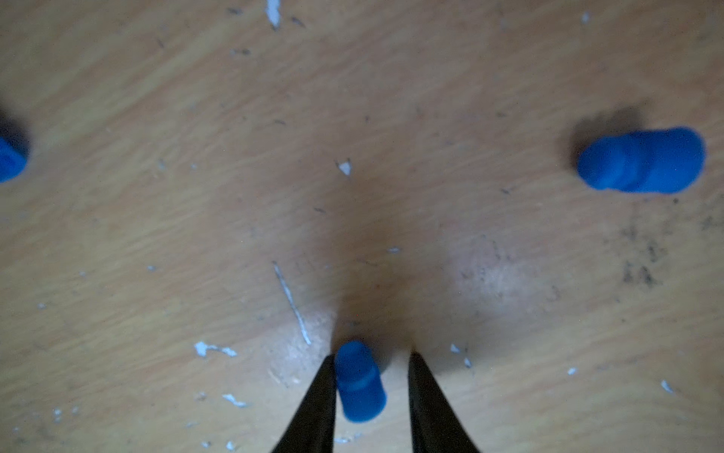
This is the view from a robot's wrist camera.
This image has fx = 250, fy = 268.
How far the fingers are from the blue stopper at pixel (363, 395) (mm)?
17
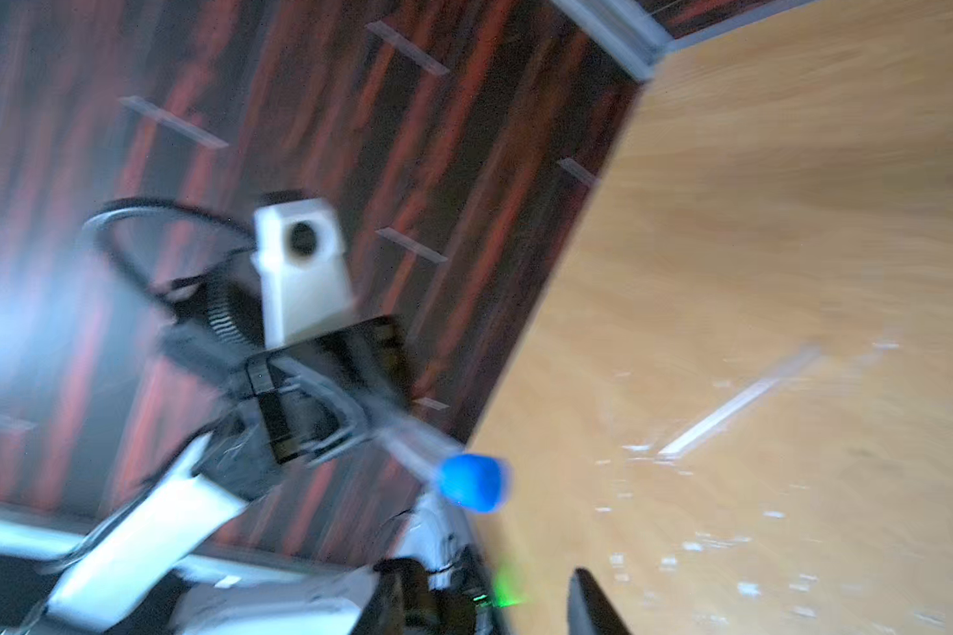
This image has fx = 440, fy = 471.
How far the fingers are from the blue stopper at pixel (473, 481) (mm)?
45
